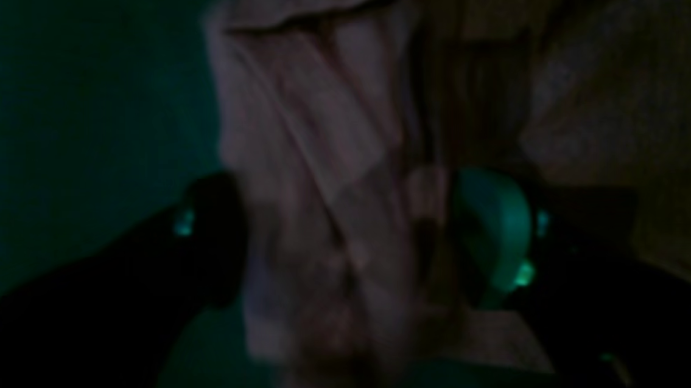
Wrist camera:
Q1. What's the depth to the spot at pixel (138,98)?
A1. About 12 cm.

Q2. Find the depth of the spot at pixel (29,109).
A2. About 12 cm.

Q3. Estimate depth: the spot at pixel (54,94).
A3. About 12 cm.

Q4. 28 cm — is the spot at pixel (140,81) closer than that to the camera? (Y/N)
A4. Y.

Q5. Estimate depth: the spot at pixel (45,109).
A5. About 12 cm.

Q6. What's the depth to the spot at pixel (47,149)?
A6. About 13 cm.

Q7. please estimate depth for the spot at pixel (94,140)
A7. About 13 cm.

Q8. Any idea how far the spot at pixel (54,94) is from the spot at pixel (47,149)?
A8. About 2 cm.

